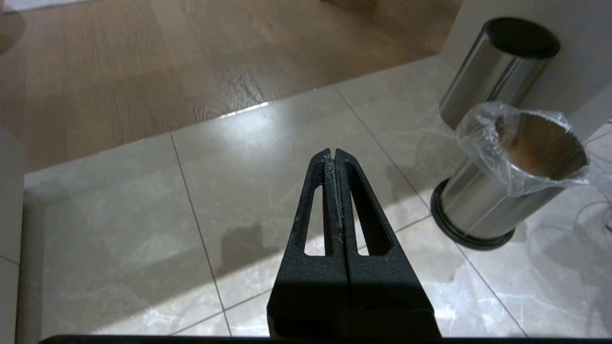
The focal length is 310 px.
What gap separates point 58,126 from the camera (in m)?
1.043

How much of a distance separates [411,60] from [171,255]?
1192 millimetres

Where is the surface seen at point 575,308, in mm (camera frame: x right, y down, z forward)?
(655, 317, 755)

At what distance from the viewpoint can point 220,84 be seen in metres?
1.203

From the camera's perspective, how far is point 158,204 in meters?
0.880

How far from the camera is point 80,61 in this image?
125.6 centimetres

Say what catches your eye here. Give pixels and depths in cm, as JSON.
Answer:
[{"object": "bin", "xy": [507, 181], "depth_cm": 59.3}]

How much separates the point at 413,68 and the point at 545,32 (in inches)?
18.97

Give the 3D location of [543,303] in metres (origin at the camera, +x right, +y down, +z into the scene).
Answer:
(0.582, 0.306, 0.759)

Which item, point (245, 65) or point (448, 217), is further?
point (245, 65)

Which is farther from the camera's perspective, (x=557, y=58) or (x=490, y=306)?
(x=557, y=58)

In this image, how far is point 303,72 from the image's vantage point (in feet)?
4.145

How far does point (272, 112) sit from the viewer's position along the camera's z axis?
3.673 ft

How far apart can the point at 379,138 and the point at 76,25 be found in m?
1.440

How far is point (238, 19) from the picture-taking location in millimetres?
1486

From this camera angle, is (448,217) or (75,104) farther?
(75,104)

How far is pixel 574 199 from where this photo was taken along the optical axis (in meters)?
0.936

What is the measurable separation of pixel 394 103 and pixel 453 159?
0.306 metres
